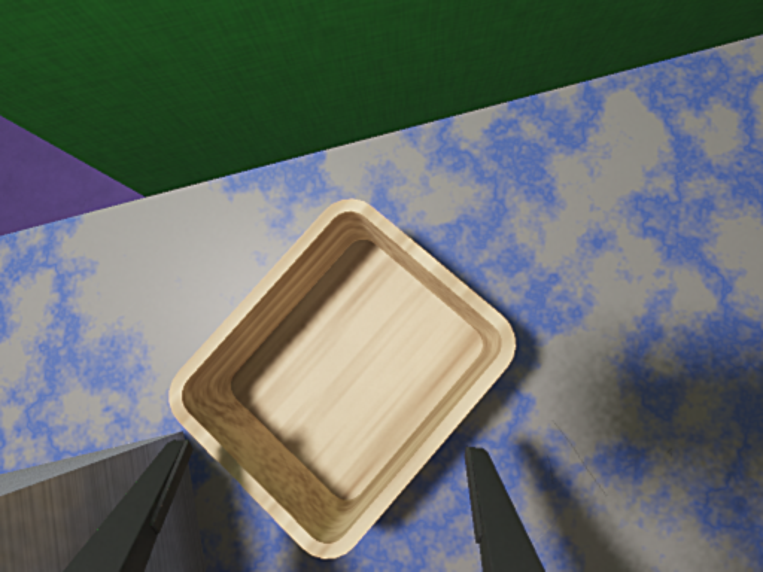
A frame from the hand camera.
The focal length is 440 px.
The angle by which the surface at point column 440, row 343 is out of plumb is 90 deg.
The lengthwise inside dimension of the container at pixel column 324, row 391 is 9.5 cm.
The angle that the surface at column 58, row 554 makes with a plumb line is 0 deg.
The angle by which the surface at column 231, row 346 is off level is 90 deg.
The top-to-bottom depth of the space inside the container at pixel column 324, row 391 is 4.3 cm.
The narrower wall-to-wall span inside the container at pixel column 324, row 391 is 7.7 cm.
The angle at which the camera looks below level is 81 deg.
